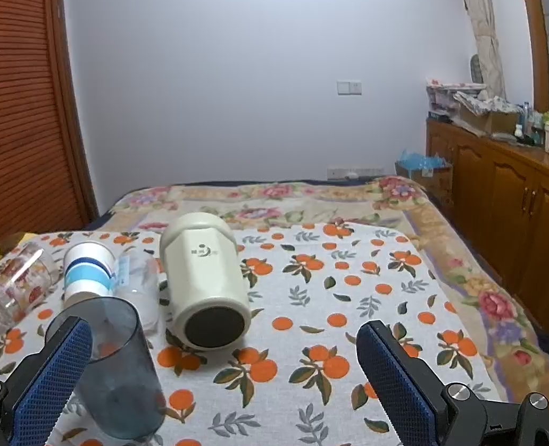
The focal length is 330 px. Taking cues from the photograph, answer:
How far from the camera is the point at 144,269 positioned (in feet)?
1.083

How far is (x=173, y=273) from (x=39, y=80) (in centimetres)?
121.6

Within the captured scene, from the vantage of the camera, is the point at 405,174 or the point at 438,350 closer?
the point at 438,350

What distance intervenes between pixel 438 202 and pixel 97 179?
2.415m

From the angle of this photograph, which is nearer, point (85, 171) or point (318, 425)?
point (318, 425)

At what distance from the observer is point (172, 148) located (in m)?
2.235

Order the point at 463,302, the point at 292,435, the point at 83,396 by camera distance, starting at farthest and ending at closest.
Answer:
the point at 463,302
the point at 292,435
the point at 83,396

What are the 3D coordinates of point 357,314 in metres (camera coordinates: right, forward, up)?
(0.090, 0.331, -0.096)

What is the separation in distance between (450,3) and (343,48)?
3.235ft

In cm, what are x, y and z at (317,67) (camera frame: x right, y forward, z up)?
(31.4, 200.9, 103.4)

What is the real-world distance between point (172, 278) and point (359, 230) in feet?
1.033

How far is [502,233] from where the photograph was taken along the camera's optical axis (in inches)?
52.05

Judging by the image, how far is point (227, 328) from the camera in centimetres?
27.5

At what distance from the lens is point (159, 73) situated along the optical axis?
200.1 cm

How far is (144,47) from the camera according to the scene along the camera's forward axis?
1912mm

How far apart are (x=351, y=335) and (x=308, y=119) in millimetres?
2037

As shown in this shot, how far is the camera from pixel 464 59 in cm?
191.9

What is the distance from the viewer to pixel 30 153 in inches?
37.20

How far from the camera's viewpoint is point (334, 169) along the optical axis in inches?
90.97

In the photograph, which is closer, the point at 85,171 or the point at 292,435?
the point at 292,435

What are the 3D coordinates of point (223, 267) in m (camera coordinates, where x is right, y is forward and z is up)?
(-0.046, 0.293, -0.041)

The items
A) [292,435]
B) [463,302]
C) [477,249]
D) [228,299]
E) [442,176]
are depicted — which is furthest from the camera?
[442,176]

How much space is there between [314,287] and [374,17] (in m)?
2.180
